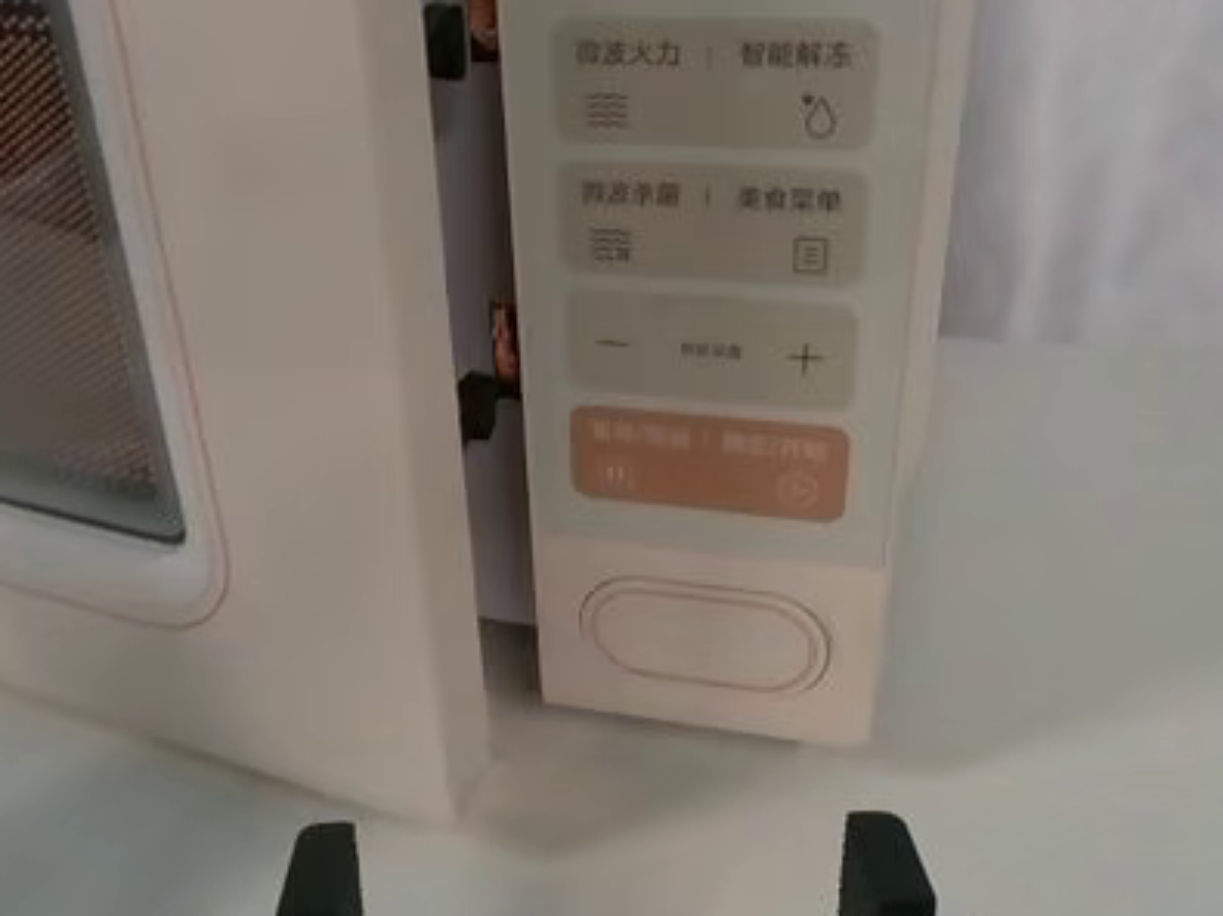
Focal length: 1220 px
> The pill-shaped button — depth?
27.8 cm.
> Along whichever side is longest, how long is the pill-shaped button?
5.6 cm.
